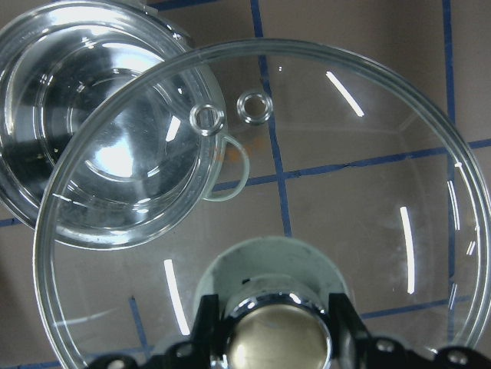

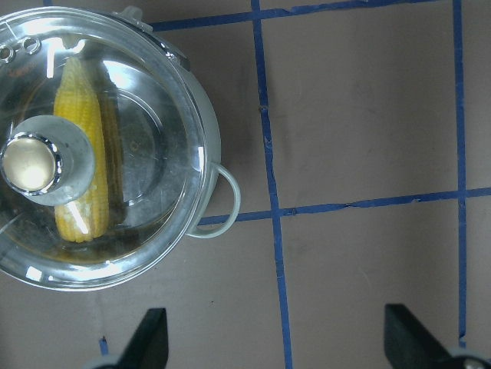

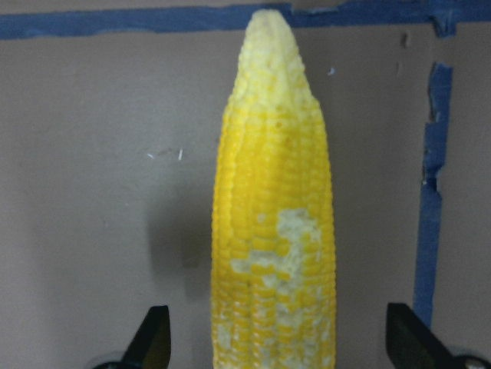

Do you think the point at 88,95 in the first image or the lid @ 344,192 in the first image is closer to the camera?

The point at 88,95 in the first image.

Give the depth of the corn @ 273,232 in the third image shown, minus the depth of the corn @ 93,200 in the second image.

-218 mm.

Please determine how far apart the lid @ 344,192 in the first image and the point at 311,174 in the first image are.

About 54 mm.

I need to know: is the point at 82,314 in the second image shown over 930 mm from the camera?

Nope.

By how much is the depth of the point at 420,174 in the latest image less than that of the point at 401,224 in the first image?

348 mm.

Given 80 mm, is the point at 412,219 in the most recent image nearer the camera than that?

Nope.

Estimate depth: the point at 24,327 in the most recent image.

About 176 mm.

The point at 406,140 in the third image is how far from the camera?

About 155 mm.

